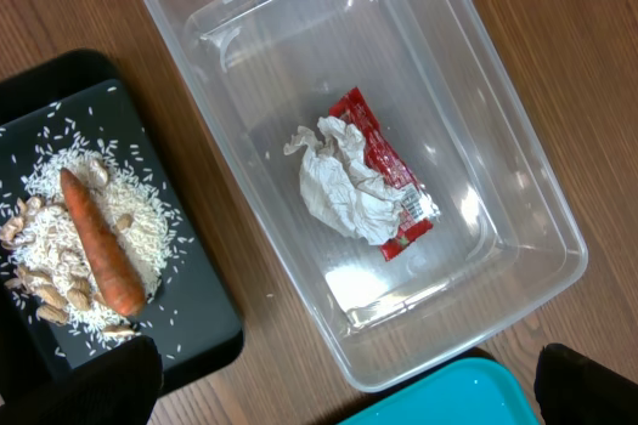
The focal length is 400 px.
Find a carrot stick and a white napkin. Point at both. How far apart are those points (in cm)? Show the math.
Carrot stick: pixel (118, 279), depth ≈ 31.4 cm
White napkin: pixel (353, 202), depth ≈ 29.6 cm
Gap across the image ≈ 19.8 cm
Depth gap = 31.4 − 29.6 = 1.8 cm
Straight-line distance = √(gap across the image² + depth gap²) = √(19.8² + 1.8²) = 19.9 cm
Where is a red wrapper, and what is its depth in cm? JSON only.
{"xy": [350, 109], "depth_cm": 30.3}
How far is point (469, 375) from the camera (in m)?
0.370
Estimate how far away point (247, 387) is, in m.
0.354
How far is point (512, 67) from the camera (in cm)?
37.0
